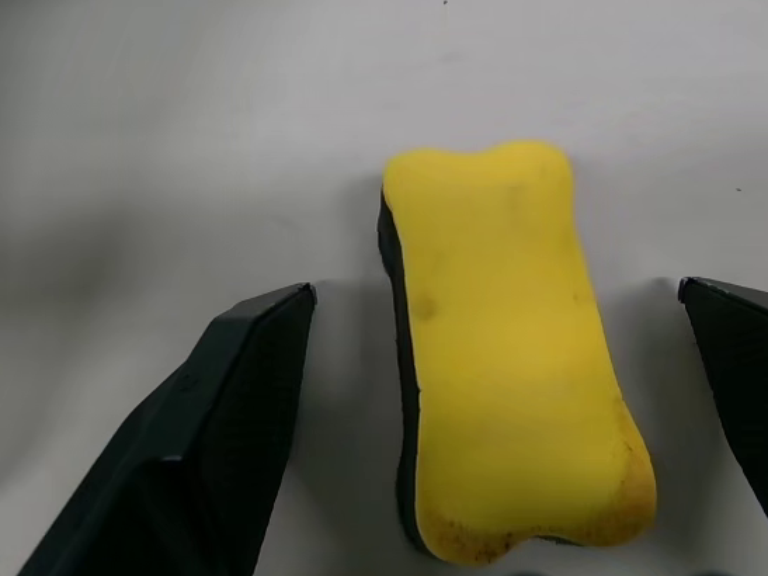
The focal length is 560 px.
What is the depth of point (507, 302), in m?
0.090
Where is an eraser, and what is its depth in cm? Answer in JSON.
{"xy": [506, 340], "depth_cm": 8.6}
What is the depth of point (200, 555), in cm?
6.4
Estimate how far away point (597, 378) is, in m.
0.086
